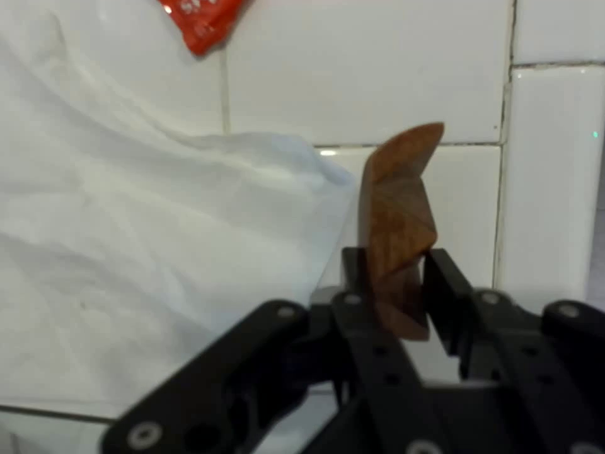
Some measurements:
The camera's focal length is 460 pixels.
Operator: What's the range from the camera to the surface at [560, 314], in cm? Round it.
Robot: I'd estimate 12 centimetres.
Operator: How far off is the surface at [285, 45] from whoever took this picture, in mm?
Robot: Its depth is about 188 millimetres.
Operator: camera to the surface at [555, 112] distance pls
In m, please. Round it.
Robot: That's 0.19 metres.
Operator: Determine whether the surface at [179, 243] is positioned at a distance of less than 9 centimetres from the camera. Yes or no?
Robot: no
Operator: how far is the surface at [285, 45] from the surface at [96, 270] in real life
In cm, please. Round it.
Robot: I'd say 12 centimetres.
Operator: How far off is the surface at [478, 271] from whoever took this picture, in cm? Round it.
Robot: It's about 20 centimetres away.
